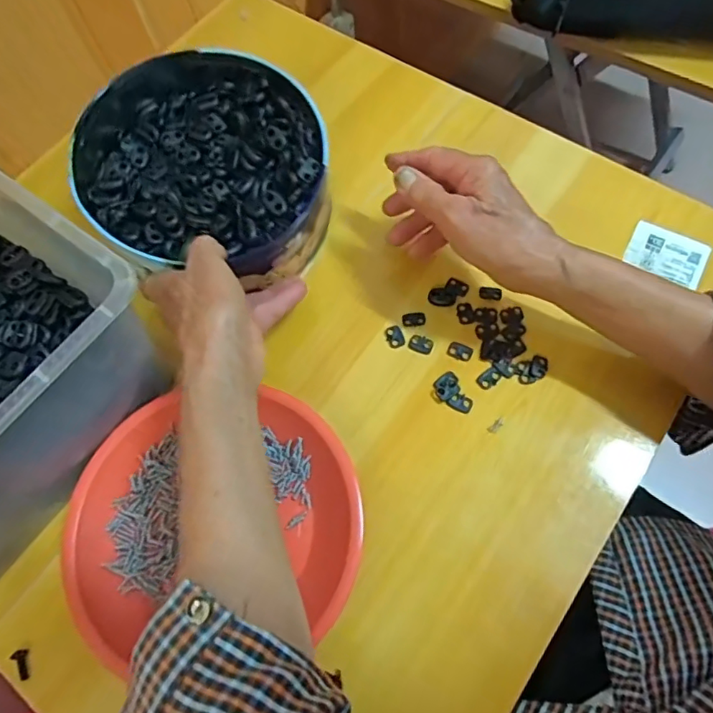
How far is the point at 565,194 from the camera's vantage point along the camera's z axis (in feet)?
1.595

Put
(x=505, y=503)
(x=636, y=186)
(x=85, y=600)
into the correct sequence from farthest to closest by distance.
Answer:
1. (x=636, y=186)
2. (x=505, y=503)
3. (x=85, y=600)

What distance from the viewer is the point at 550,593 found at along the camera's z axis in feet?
1.189

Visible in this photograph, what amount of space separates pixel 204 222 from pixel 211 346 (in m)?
0.137

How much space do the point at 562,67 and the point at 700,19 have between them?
26.8 cm

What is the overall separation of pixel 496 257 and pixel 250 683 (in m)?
0.271

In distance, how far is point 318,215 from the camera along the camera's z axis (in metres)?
0.420

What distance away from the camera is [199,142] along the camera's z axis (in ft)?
1.434

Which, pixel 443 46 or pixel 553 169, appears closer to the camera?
pixel 553 169

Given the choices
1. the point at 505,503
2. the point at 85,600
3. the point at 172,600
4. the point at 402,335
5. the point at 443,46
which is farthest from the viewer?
the point at 443,46

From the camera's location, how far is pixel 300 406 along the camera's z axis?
14.84 inches

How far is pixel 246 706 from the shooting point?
227 mm

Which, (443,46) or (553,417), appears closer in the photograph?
(553,417)

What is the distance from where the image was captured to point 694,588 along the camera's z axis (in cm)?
36.3

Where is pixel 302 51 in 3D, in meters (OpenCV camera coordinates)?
(-0.058, -0.326, 0.568)

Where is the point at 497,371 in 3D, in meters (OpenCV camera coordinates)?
(0.107, 0.012, 0.405)

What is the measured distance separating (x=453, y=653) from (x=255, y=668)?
0.176 m

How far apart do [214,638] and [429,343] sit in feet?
0.833

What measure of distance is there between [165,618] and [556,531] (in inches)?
10.22

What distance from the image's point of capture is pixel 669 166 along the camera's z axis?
1.047 metres

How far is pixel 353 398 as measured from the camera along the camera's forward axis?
0.410 metres

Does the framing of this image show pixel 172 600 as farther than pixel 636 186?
No

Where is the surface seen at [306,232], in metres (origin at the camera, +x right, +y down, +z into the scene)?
(-0.039, -0.097, 0.414)
